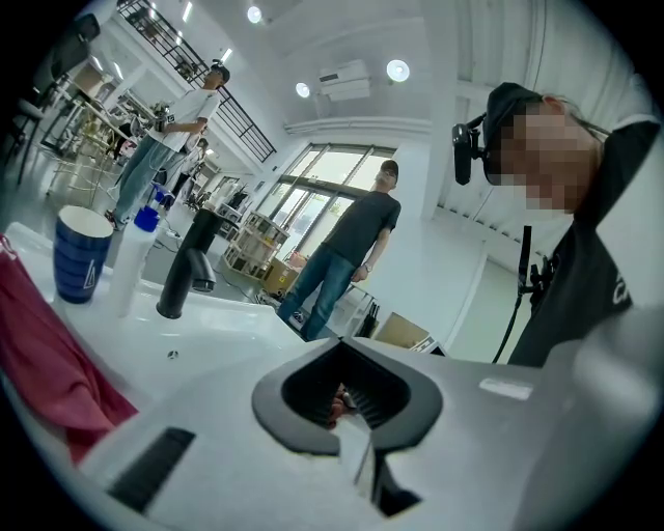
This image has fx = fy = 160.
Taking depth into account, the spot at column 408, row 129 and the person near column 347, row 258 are 4.15 m apart.
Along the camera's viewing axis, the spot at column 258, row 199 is 4.49 m out.
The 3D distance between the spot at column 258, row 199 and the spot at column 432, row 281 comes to 5.11 m.
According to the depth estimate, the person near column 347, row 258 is 1.05 m from the camera.
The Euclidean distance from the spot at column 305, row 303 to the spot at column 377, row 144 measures 4.54 m.
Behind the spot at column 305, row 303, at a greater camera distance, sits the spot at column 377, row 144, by 1.35 m.
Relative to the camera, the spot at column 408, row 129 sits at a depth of 2.99 m.
